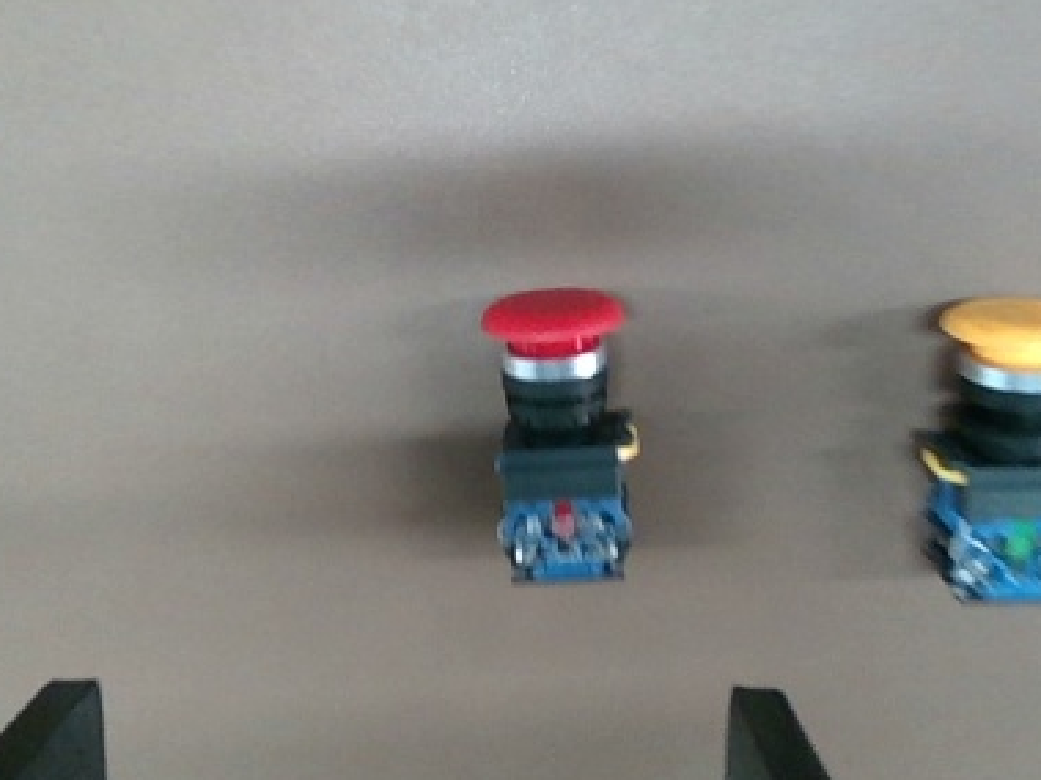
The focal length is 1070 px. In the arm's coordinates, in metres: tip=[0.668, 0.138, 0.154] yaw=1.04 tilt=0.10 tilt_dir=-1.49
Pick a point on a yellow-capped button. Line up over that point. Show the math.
Yellow-capped button: at (1017, 449)
Spot straight below the gripper: (491, 461)
Error right in the image: about 0.141 m
Error up in the image: about 0.005 m
Image right, in the arm's axes = (cos(yaw), sin(yaw)) = (cos(1.04), sin(1.04)) = (0.506, 0.862)
Image up, in the arm's axes = (-sin(yaw), cos(yaw)) = (-0.862, 0.506)
Move = error right * image right + error up * image up = 0.141 * (0.506, 0.862) + 0.005 * (-0.862, 0.506) = (0.067, 0.124) m
New position = tip + move = (0.668, 0.138) + (0.067, 0.124) = (0.735, 0.262) m
Length of the move = sqrt(0.067^2 + 0.124^2) = 0.141 m
Lined up before the move (within 0.02 m)? 0.141 >= 0.02, so no
